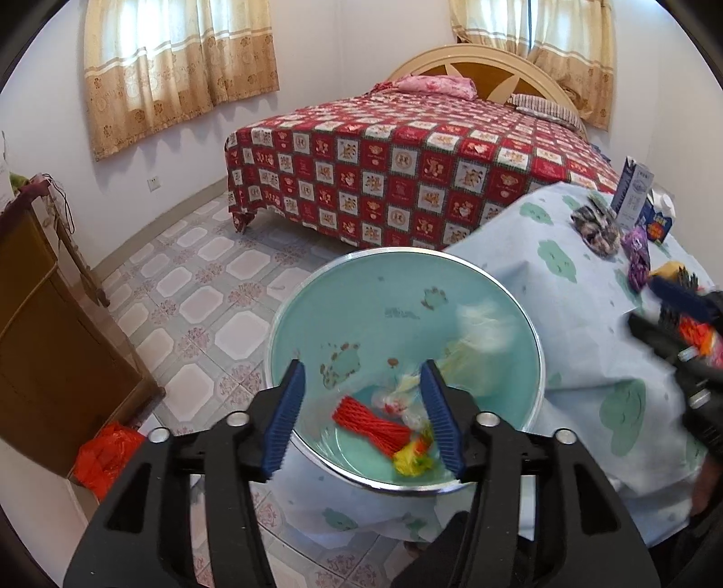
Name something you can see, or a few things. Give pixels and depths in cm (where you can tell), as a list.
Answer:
- carton (633, 199)
- teal basin (289, 317): 23.0 cm
- twisted yellow wrapper (414, 462)
- clear printed bag (479, 339)

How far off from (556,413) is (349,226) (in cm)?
92.8

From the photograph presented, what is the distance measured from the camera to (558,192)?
0.383 m

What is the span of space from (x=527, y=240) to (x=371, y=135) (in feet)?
2.046

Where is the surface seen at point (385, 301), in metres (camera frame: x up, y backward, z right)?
(-0.005, -0.320, 0.027)

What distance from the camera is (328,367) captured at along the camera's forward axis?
1.088 ft

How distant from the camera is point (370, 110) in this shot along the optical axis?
1024mm

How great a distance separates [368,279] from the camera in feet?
0.970

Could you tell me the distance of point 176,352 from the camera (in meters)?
0.900

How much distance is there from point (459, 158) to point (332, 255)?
760 millimetres

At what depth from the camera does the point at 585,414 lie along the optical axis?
0.520ft

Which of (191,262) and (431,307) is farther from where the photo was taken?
(191,262)

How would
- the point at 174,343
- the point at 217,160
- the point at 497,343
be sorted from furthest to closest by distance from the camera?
1. the point at 217,160
2. the point at 174,343
3. the point at 497,343

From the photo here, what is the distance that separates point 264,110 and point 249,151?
1304 mm

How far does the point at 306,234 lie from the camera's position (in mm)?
1387

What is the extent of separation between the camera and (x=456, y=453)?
0.068 m

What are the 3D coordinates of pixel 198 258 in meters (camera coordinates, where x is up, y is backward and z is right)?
(0.208, -1.311, -0.881)

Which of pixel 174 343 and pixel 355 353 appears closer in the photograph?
pixel 355 353
